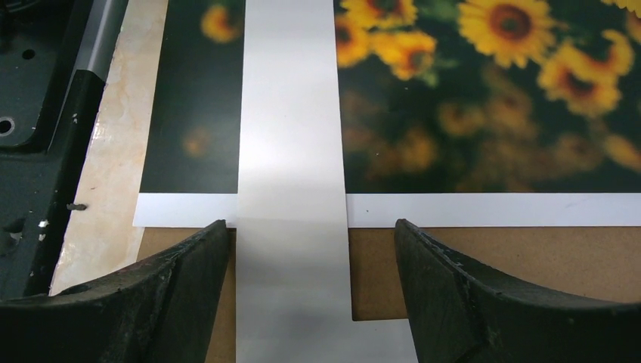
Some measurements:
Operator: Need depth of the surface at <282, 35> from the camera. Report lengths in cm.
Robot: 18.1
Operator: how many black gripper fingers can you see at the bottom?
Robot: two of them
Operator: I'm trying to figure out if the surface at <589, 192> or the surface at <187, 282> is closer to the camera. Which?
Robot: surface at <187, 282>
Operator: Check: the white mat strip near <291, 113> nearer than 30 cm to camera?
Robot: Yep.
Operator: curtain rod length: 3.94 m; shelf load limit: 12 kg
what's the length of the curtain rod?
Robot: the curtain rod is 3.94 m long.
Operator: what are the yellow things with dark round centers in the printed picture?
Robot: they're flowers that look like sunflowers.
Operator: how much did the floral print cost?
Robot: can't tell from the photo
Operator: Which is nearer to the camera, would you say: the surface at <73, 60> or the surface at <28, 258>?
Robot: surface at <28, 258>
